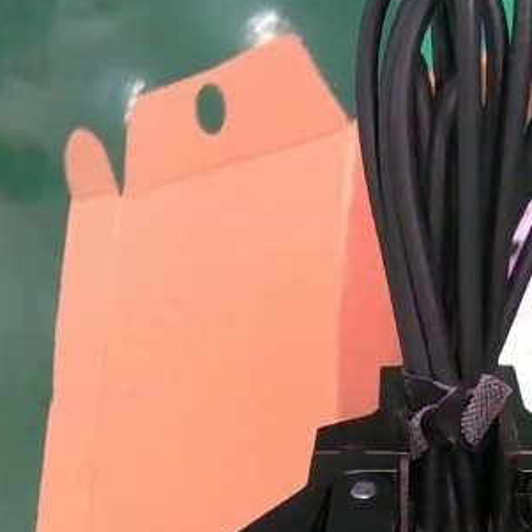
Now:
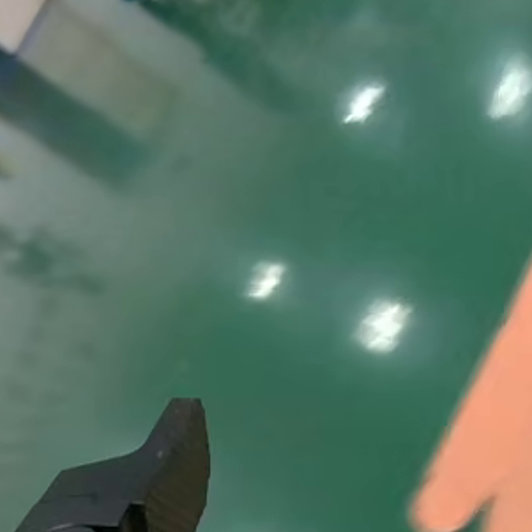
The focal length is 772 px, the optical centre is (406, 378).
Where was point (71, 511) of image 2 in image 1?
on the gripper
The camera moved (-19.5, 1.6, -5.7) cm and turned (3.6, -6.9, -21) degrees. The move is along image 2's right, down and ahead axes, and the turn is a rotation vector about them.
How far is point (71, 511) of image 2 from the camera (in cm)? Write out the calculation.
In image 1: it moves with the camera, so can't triangulate
Depth by eye ≈ 11.6 cm
